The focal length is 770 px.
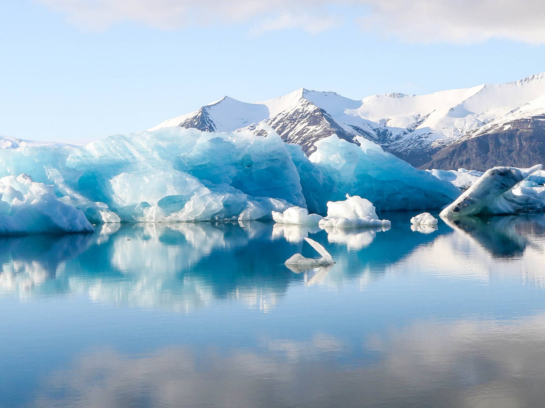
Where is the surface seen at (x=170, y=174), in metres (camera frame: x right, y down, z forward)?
(-3.70, -1.07, 27.42)

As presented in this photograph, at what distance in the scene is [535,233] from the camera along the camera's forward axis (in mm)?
22593

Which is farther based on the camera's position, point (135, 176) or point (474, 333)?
point (135, 176)

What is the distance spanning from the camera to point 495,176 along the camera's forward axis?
3030 cm

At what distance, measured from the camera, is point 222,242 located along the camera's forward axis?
66.4 feet

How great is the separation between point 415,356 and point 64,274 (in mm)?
8002

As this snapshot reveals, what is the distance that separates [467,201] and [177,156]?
11390 millimetres

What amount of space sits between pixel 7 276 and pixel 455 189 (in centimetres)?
2745

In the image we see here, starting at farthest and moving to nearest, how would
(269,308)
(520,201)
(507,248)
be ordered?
(520,201) → (507,248) → (269,308)

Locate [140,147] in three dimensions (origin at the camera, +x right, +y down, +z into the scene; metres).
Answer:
(-5.02, -2.14, 28.69)

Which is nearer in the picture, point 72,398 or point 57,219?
point 72,398

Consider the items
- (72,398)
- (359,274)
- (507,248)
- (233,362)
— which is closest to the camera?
(72,398)

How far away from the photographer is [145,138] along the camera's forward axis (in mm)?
28832

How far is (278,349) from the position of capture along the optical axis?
24.7 ft

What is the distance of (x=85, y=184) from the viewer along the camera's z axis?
94.6ft

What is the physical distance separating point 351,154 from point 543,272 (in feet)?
73.6

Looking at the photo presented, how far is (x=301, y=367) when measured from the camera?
679cm

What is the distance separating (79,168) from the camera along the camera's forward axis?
2891 cm

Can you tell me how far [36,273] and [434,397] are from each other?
958 cm

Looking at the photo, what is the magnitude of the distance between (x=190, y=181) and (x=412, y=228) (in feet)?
26.2

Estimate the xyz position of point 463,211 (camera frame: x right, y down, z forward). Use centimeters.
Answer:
(741, 30, 3034)

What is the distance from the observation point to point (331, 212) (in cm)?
2677

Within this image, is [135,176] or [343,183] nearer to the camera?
[135,176]
